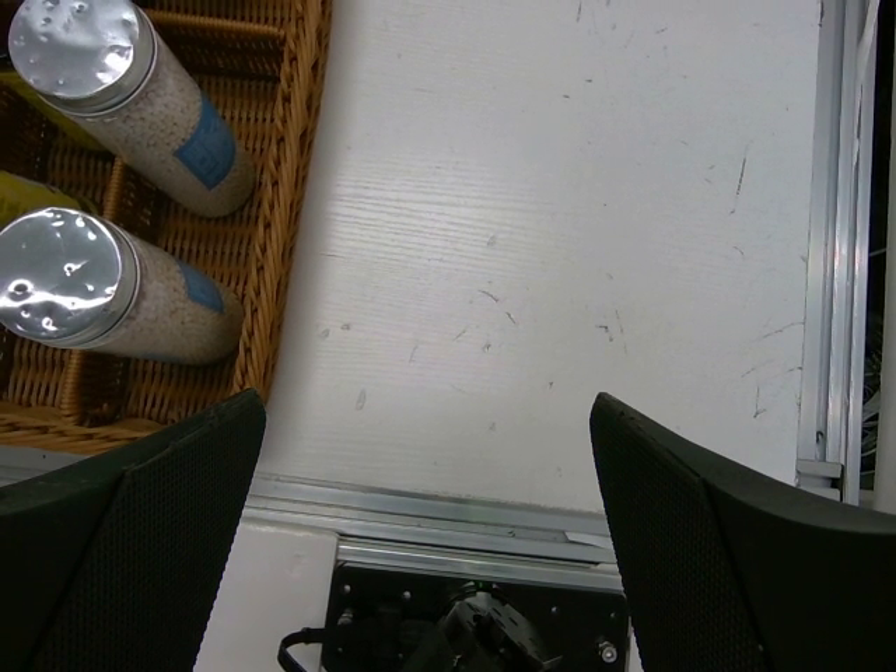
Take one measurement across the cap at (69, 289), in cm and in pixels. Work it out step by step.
Physical size ≈ 5.6 cm
Edges: (69, 209), (69, 346)
Size in pixels = 346 - 209 = 137 px
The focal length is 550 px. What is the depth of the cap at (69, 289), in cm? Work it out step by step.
Distance = focal length × physical size / size in pixels = 550 × 5.6 / 137 = 22.5 cm
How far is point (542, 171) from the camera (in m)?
0.394
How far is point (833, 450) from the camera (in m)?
0.394
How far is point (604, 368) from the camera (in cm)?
38.3
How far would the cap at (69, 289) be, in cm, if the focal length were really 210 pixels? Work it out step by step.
Distance = focal length × physical size / size in pixels = 210 × 5.6 / 137 = 8.6 cm
